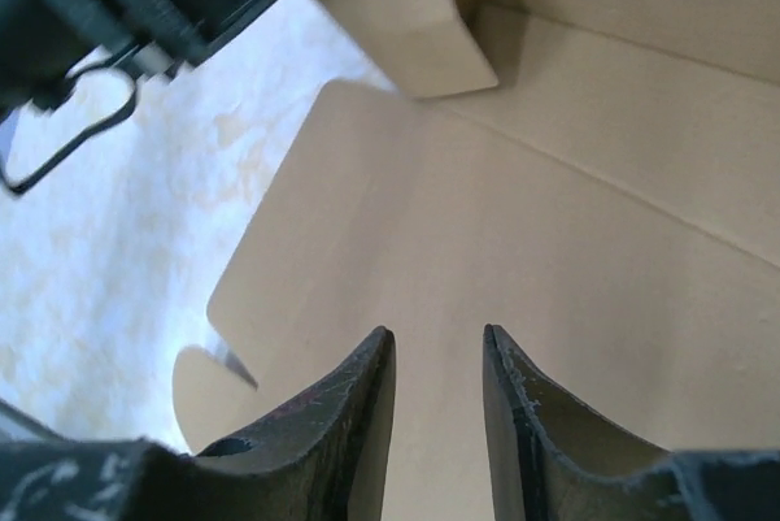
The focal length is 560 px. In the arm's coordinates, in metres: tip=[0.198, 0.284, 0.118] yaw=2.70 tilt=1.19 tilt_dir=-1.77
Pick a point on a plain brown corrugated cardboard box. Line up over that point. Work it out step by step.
Plain brown corrugated cardboard box: at (723, 237)
Going straight down, the gripper lands at: (570, 363)
Gap right in the image ≈ 0.064 m
Gap up in the image ≈ 0.045 m
Image right, in the arm's axes = (cos(yaw), sin(yaw)) = (cos(2.70), sin(2.70)) = (-0.904, 0.427)
Image up, in the arm's axes = (-sin(yaw), cos(yaw)) = (-0.427, -0.904)
Move = gap right × image right + gap up × image up = 0.064 × (-0.904, 0.427) + 0.045 × (-0.427, -0.904) = (-0.077, -0.013) m
Goal = tip + move = (0.198, 0.284) + (-0.077, -0.013) = (0.121, 0.271) m
Distance to move = √((-0.077)² + (-0.013)²) = 0.078 m
Lined up already (within 0.02 m)? 0.078 ≥ 0.02, so no
